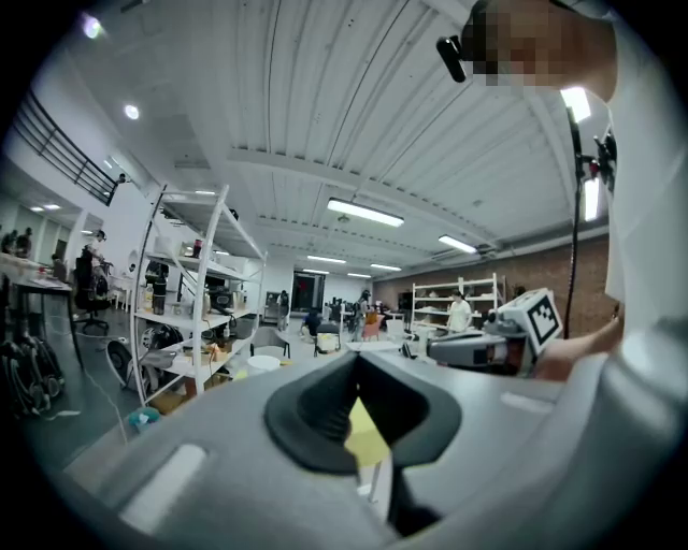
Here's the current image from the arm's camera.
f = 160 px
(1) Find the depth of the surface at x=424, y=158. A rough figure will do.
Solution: 5 ft
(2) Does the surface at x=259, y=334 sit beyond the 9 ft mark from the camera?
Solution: no
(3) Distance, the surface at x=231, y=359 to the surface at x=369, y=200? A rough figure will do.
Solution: 11 ft
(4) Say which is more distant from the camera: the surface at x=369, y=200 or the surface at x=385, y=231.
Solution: the surface at x=385, y=231
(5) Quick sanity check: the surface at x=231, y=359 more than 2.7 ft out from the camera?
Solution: yes
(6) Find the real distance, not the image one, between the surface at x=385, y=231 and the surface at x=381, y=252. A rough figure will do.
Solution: 5 ft
